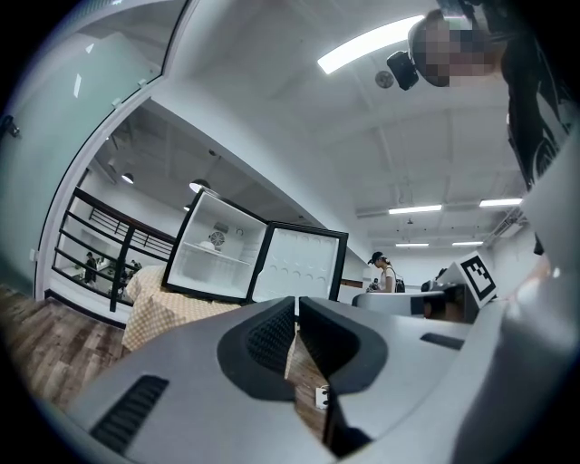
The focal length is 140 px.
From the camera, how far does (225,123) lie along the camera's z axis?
1.38 meters

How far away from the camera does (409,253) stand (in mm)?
4713

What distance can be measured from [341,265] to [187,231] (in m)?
0.68

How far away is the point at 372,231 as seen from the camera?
484.9 centimetres

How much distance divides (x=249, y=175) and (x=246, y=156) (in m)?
0.28

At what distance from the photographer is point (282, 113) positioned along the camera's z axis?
204.1 cm

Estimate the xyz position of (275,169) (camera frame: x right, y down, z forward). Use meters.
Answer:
(-0.257, -0.954, 1.970)

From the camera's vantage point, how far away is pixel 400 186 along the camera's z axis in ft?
9.48

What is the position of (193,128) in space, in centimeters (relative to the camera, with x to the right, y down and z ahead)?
(-111.8, -117.7, 113.8)

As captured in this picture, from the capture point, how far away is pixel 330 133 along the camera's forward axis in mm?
2312

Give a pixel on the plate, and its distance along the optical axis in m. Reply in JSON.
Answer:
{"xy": [207, 248], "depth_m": 0.618}

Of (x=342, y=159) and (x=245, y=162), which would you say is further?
(x=342, y=159)

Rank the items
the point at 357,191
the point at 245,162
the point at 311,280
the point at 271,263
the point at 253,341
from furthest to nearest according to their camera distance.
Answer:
1. the point at 357,191
2. the point at 245,162
3. the point at 271,263
4. the point at 311,280
5. the point at 253,341

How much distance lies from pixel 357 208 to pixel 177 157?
5314 millimetres

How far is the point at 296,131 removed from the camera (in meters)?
2.31

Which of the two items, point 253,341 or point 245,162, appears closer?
point 253,341

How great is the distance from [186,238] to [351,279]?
5869 mm

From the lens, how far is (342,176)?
3.21m
